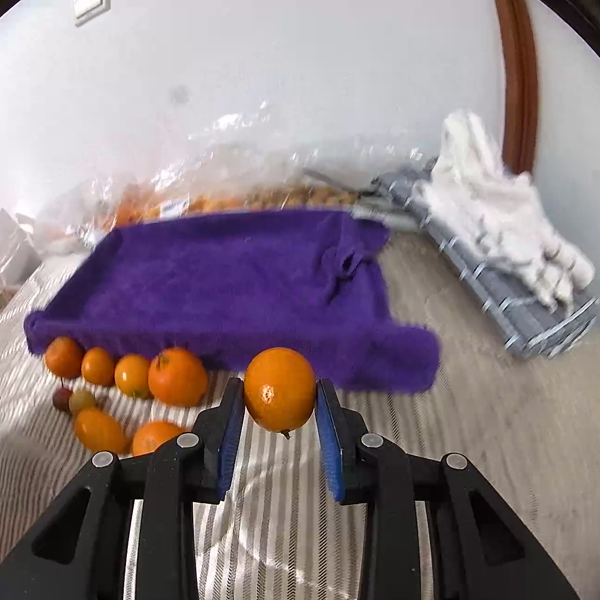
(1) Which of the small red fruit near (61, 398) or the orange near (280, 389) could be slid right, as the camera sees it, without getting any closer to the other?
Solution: the orange
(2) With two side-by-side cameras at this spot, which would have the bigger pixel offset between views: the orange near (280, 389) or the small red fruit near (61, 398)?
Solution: the orange
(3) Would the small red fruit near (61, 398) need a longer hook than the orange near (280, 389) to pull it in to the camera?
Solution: yes
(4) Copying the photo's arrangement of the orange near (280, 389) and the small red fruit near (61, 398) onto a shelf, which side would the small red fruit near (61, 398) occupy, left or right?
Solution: left
